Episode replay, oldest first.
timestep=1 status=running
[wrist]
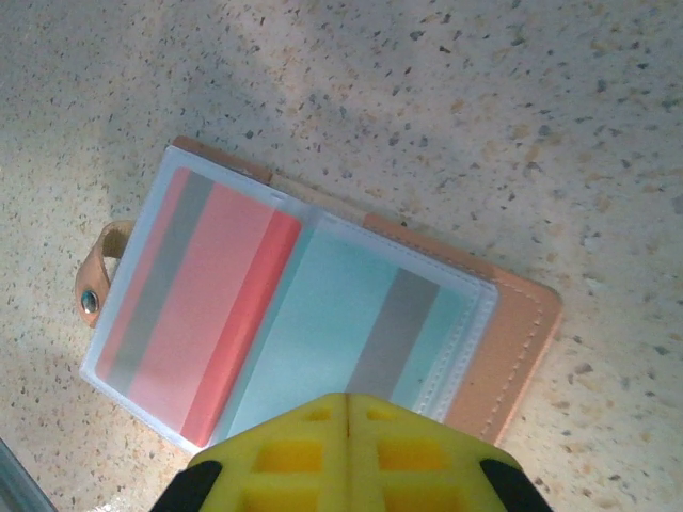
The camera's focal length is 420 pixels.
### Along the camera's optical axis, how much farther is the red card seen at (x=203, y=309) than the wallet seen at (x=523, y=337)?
0.047 m.

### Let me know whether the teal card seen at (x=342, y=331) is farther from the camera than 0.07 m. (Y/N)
Y.

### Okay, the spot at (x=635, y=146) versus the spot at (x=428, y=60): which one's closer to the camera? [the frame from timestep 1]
The spot at (x=635, y=146).

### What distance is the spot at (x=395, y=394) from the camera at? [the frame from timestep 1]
0.109 m.

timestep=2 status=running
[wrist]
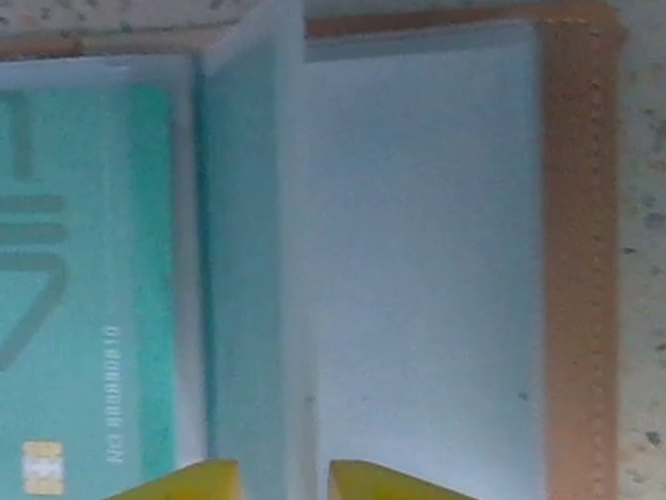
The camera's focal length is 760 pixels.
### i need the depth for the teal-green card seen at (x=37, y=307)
0.146 m.

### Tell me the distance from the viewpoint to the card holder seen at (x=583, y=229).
0.143 m.

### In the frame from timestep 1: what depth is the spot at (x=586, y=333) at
0.097 m.

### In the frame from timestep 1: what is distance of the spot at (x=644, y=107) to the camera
0.097 m.

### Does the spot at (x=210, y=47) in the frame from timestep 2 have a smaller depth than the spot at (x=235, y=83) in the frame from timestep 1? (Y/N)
Y.

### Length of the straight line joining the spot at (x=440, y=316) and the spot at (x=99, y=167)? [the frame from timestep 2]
0.071 m.

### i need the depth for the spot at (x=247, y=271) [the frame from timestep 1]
0.139 m.

